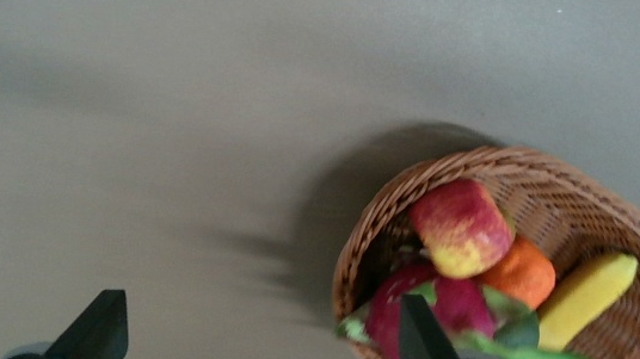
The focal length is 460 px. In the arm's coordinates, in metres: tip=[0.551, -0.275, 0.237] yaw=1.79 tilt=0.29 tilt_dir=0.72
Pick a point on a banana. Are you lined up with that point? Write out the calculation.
Banana: pixel (601, 280)
Where the gripper would land: (239, 130)
Error right in the picture ≈ 0.317 m
Error up in the picture ≈ -0.145 m
Picture right, in the arm's axes = (cos(yaw), sin(yaw)) = (cos(1.79), sin(1.79)) = (-0.217, 0.976)
Picture up, in the arm's axes = (-sin(yaw), cos(yaw)) = (-0.976, -0.217)
Move = error right × picture right + error up × picture up = 0.317 × (-0.217, 0.976) + (-0.145) × (-0.976, -0.217) = (0.073, 0.341) m
New position = tip + move = (0.551, -0.275) + (0.073, 0.341) = (0.624, 0.066) m
Distance to move = √(0.073² + 0.341²) = 0.349 m
Lined up (within 0.02 m)? 0.349 ≥ 0.02, so no
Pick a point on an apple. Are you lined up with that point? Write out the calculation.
Apple: pixel (465, 233)
Where the gripper would land: (239, 130)
Error right in the picture ≈ 0.151 m
Error up in the picture ≈ -0.054 m
Picture right, in the arm's axes = (cos(yaw), sin(yaw)) = (cos(1.79), sin(1.79)) = (-0.217, 0.976)
Picture up, in the arm's axes = (-sin(yaw), cos(yaw)) = (-0.976, -0.217)
Move = error right × picture right + error up × picture up = 0.151 × (-0.217, 0.976) + (-0.054) × (-0.976, -0.217) = (0.020, 0.159) m
New position = tip + move = (0.551, -0.275) + (0.020, 0.159) = (0.571, -0.116) m
Distance to move = √(0.020² + 0.159²) = 0.160 m
Lined up (within 0.02 m)? 0.160 ≥ 0.02, so no
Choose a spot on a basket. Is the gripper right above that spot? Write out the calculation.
Basket: pixel (577, 221)
Where the gripper would land: (239, 130)
Error right in the picture ≈ 0.310 m
Error up in the picture ≈ -0.102 m
Picture right, in the arm's axes = (cos(yaw), sin(yaw)) = (cos(1.79), sin(1.79)) = (-0.217, 0.976)
Picture up, in the arm's axes = (-sin(yaw), cos(yaw)) = (-0.976, -0.217)
Move = error right × picture right + error up × picture up = 0.310 × (-0.217, 0.976) + (-0.102) × (-0.976, -0.217) = (0.032, 0.325) m
New position = tip + move = (0.551, -0.275) + (0.032, 0.325) = (0.583, 0.050) m
Distance to move = √(0.032² + 0.325²) = 0.327 m
Lined up (within 0.02 m)? 0.327 ≥ 0.02, so no
